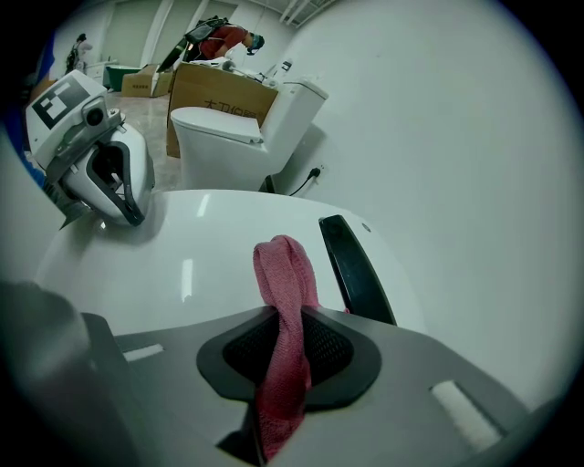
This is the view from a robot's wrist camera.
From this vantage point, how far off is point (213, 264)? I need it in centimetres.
11.9 centimetres
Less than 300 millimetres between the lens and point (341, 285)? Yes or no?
Yes
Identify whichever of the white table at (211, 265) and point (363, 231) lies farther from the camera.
Point (363, 231)
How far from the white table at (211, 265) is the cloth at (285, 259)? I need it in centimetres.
7.1 centimetres
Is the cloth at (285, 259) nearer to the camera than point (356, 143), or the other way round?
The cloth at (285, 259)
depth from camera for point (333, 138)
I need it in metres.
0.522 metres
